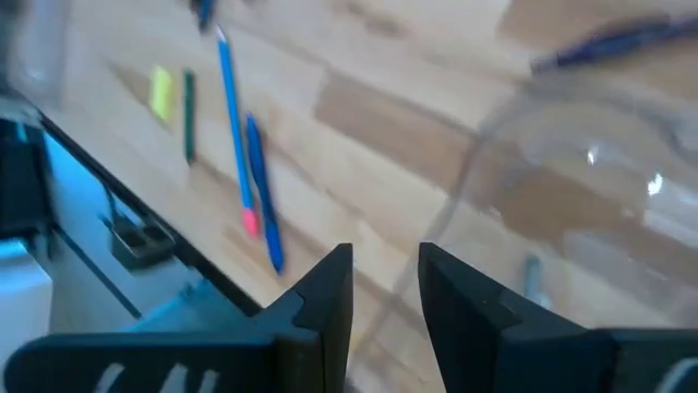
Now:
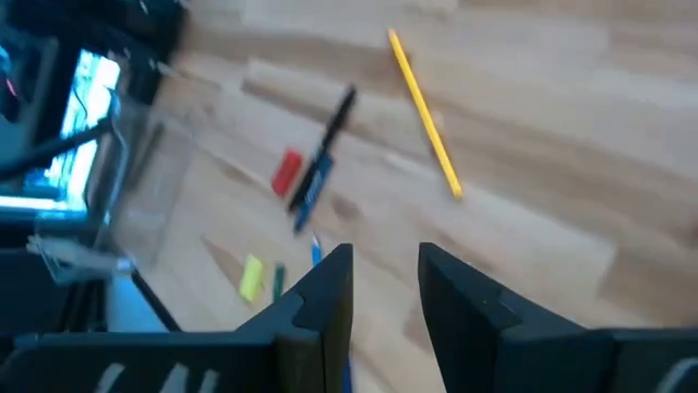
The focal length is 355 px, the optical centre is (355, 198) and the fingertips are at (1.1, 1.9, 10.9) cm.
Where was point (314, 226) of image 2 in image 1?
[219, 18]
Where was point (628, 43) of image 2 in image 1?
out of view
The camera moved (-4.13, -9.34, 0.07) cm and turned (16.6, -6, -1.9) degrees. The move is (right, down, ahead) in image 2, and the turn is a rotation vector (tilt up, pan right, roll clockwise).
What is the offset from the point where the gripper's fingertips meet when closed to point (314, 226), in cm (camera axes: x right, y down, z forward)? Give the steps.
In image 1: (219, 18)
Lens distortion: small
With the camera's turn undone = (219, 18) rotated by (-16.6, 6, 1.9) degrees = (274, 134)
Parallax in y = 134 − 226 = -92 px
Pixels from centre = 134 − 198 = -64 px
Depth = (focal length × move down − pixels from centre × move ahead) / parallax = (355 × (-9.34) − (-64) × 0.07) / (-92) = (-3315.7 − (-4.48)) / (-92) = -3311.22 / (-92) = 36.0 cm
Right of the camera = (x − centre x) × depth / focal length = (314 − 355) × 36.0 / 355 = -4.2 cm
Down from the camera = (y − centre y) × depth / focal length = (226 − 198) × 36.0 / 355 = 2.8 cm
Offset = (right, down, depth) − fingertips = (-4.2, 2.8, 36.0) − (1.1, 1.9, 10.9) = (-5.3, 0.9, 25.1) cm
Is that point where the fingertips would close? no
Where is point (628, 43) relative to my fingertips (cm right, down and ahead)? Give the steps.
In image 1: out of view, so can't triangulate
Depth by eye ≈ 22.7 cm
Right of the camera ≈ 17.7 cm
Down from the camera ≈ -10.1 cm
Offset = (right, down, depth) − fingertips = (17.7, -10.1, 22.7) − (1.1, 1.9, 10.9) = (16.6, -12.0, 11.8) cm
Is that point where the fingertips would close? no
